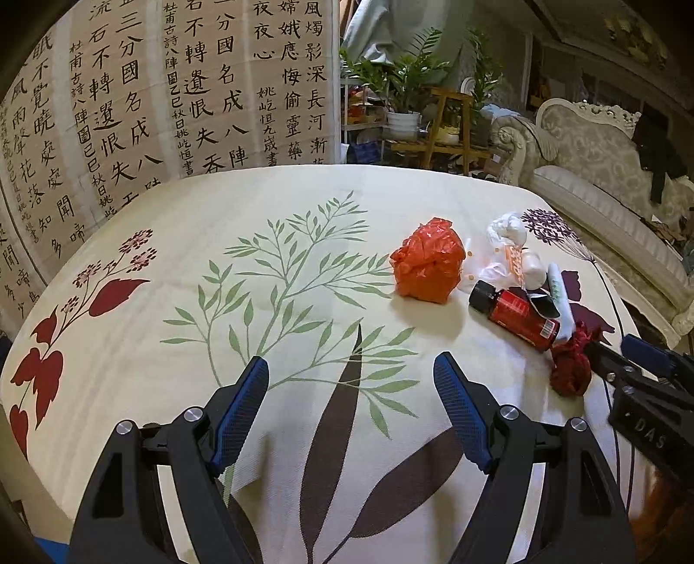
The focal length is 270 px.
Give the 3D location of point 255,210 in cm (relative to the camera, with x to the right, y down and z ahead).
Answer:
(-11.1, -9.5, 28.9)

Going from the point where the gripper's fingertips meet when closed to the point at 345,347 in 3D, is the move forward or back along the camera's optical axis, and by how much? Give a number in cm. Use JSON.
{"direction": "forward", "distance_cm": 2.9}

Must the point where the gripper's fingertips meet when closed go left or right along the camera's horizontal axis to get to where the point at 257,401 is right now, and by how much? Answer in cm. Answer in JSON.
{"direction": "left", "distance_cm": 3.8}

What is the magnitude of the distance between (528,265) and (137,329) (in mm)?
325

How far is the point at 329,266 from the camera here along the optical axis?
215mm

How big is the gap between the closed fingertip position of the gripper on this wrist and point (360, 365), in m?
0.023

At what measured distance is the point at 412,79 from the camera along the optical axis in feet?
2.848

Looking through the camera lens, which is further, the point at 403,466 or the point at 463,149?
the point at 463,149

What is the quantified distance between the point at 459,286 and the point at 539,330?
2.90 inches

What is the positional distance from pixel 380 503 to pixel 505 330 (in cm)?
14.0

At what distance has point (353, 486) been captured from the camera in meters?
0.102

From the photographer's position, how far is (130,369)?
136 millimetres

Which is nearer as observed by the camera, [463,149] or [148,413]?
[148,413]

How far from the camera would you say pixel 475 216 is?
28.3cm

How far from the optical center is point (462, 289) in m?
0.195

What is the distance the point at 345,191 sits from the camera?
32.3 centimetres

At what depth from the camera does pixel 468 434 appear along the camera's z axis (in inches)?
2.95

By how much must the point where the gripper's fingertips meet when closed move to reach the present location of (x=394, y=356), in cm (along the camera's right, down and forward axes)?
(2.7, 0.4, 2.5)

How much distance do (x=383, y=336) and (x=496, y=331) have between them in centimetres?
8.2

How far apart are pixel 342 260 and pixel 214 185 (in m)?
0.289

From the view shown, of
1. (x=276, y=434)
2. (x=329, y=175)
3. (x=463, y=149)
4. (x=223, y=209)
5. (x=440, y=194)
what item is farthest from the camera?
(x=463, y=149)

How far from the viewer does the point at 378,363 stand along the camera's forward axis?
15.2 centimetres

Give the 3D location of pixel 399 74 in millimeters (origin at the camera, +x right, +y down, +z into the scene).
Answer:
(215, -944, 857)

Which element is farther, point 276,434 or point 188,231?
point 188,231

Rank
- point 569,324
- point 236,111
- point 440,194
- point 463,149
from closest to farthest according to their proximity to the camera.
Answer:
point 569,324 < point 440,194 < point 236,111 < point 463,149

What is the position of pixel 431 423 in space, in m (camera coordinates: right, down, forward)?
(0.043, 0.070, 0.125)

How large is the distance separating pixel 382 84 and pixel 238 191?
104.3 centimetres
